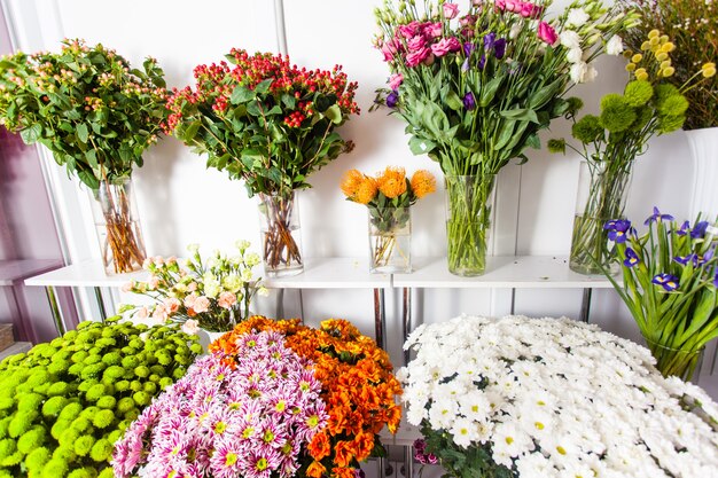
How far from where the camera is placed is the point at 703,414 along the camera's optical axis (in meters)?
0.55

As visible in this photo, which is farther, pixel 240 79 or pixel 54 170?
pixel 54 170

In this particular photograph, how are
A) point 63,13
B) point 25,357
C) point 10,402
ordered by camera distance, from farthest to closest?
point 63,13 > point 25,357 > point 10,402

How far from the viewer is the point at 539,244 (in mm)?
985

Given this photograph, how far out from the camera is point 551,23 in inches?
27.0

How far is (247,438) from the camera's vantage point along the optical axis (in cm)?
53

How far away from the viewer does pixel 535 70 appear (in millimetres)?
678

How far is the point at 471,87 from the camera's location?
26.8 inches

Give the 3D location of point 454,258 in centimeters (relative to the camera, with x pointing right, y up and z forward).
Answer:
(24, -5, 85)

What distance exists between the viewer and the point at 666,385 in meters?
0.59

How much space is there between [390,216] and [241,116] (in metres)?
0.40

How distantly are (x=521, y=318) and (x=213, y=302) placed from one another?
745 millimetres

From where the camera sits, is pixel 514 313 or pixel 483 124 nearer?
pixel 483 124

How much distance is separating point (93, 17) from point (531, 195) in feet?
4.29

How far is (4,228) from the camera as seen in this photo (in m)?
1.26

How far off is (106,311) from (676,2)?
174 cm

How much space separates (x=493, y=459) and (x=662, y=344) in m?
0.49

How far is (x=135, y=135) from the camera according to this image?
0.89 metres

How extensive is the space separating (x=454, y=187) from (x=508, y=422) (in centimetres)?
49

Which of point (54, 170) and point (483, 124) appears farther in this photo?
point (54, 170)

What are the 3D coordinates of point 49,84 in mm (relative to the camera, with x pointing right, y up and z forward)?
(-703, 352, 781)

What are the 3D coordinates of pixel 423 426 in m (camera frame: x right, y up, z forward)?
(0.12, -0.35, 0.63)

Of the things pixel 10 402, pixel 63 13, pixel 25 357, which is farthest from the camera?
pixel 63 13
